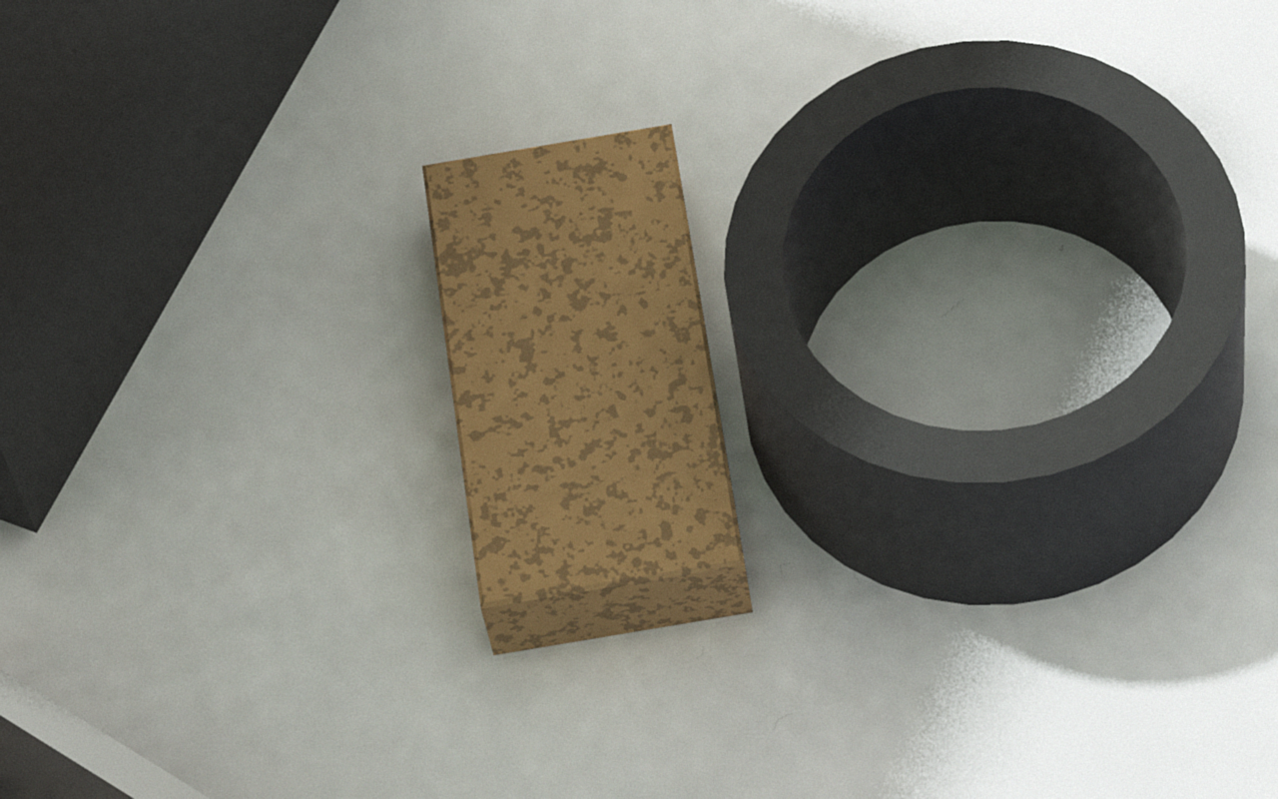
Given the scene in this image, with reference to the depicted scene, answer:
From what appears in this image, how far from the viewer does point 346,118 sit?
3.247 feet

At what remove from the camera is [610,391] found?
926mm

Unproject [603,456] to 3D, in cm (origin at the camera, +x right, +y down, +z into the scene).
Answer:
(-0.7, 1.1, 91.9)

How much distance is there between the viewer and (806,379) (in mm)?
891

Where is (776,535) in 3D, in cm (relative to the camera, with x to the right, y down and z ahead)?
(2.7, 2.6, 93.0)

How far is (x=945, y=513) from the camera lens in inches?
34.99

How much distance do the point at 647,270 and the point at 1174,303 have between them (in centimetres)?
10.3

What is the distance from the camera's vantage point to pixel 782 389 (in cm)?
89.1

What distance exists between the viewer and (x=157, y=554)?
0.942 m

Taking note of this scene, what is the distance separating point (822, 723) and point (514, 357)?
0.094m

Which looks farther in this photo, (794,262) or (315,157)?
(315,157)

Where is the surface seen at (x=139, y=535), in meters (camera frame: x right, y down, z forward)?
(-0.098, 0.027, 0.944)

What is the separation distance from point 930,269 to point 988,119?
1.61 inches

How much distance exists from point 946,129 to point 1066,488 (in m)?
0.087

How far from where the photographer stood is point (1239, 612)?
91.2 cm

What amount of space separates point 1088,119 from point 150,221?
0.186 m

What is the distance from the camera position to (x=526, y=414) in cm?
92.5

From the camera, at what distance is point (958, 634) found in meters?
0.915

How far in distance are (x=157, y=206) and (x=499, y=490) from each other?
95 millimetres
